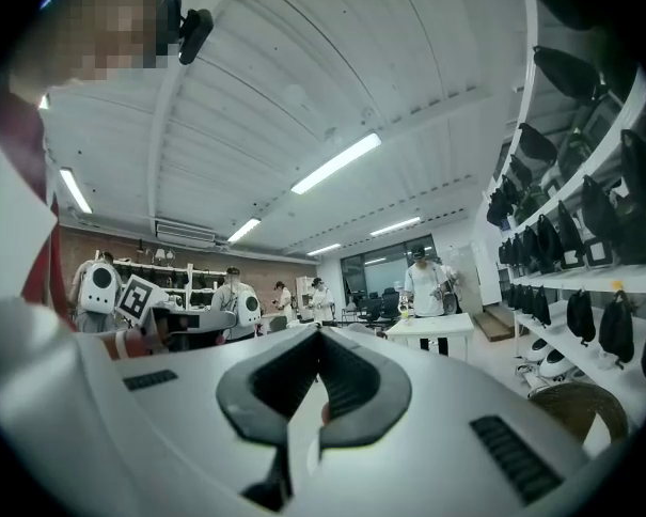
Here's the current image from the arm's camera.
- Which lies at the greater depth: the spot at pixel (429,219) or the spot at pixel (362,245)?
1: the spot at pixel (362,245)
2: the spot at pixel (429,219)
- 1
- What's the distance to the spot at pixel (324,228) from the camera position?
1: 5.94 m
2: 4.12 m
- 2
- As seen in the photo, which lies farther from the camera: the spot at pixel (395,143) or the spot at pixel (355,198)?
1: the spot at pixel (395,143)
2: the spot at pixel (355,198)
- 2
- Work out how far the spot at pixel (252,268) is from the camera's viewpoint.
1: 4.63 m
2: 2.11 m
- 1
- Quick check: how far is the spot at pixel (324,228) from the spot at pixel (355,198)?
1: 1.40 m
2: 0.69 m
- 1
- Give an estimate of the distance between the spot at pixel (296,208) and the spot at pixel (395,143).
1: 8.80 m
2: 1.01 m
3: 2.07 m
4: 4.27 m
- 3
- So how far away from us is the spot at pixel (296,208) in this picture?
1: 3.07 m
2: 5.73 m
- 1
